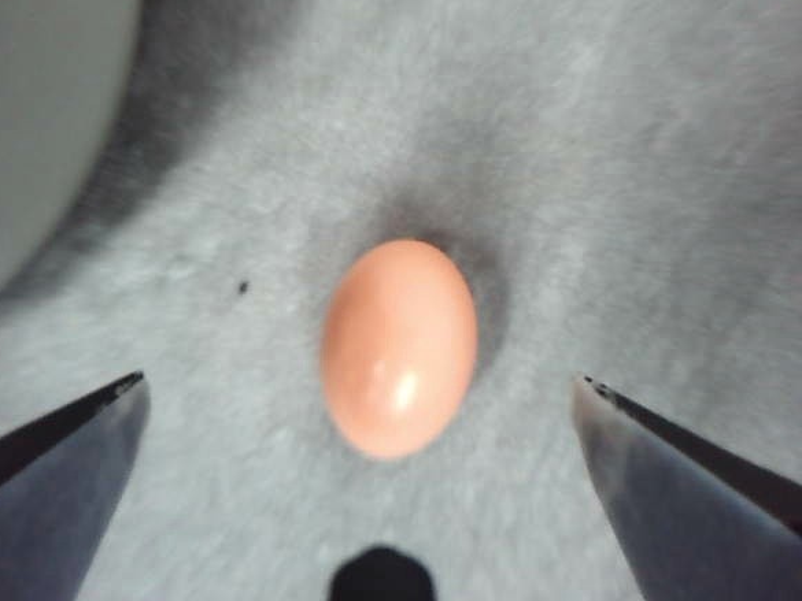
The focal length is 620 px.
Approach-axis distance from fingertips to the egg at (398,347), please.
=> 2.3cm
